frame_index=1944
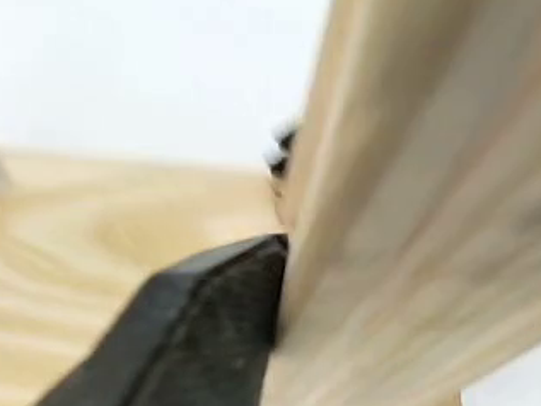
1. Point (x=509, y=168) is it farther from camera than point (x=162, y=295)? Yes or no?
No
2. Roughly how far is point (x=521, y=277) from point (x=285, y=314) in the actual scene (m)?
Roughly 0.040 m
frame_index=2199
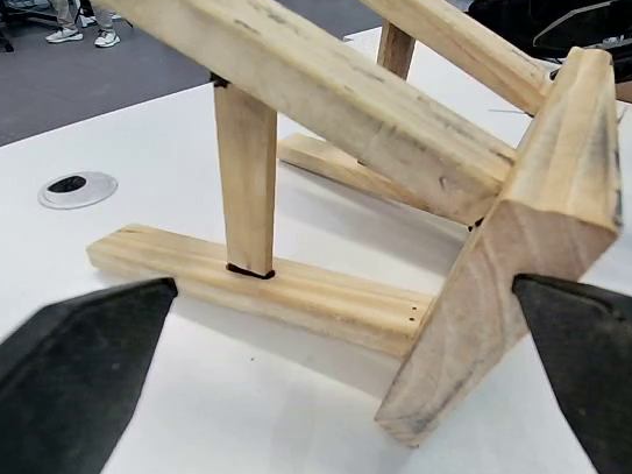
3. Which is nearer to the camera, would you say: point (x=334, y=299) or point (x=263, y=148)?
Point (x=263, y=148)
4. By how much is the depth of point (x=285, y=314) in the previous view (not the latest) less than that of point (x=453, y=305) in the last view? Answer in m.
0.026 m
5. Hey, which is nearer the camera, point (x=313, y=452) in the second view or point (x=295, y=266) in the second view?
Point (x=313, y=452) in the second view
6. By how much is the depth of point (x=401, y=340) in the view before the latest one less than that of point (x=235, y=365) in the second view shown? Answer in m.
0.120 m
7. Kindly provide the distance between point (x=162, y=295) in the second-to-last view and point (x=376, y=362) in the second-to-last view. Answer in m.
Roughly 0.039 m
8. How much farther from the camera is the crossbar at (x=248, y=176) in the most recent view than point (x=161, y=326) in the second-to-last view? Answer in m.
0.119 m
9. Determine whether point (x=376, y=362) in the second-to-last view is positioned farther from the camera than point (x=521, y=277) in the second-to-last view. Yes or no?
Yes
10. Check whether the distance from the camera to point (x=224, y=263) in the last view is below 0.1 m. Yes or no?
No
